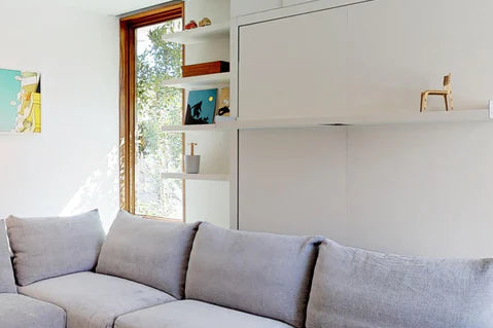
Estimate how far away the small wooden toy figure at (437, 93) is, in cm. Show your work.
Edge pixels: (447, 73), (447, 111)
Actual span ≈ 18.4 cm
Apparent span = 111 - 73 = 38 px
Focal length ≈ 550 px
Distance = focal length * actual span / apparent span = 550 * 18.4 / 38 = 266.3 cm
